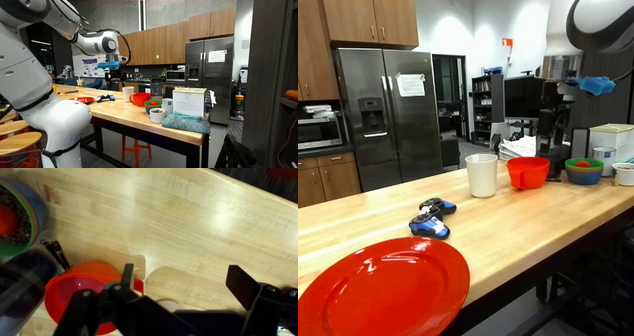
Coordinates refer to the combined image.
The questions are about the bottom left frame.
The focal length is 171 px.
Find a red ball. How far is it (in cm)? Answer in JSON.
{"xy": [8, 220], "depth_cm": 24.8}
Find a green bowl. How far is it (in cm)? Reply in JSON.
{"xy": [10, 250], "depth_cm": 27.6}
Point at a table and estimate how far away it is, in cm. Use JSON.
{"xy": [176, 226], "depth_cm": 30.1}
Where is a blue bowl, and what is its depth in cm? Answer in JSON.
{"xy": [41, 212], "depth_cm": 26.9}
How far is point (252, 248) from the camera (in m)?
0.318
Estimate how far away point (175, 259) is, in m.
0.330
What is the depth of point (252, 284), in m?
0.124
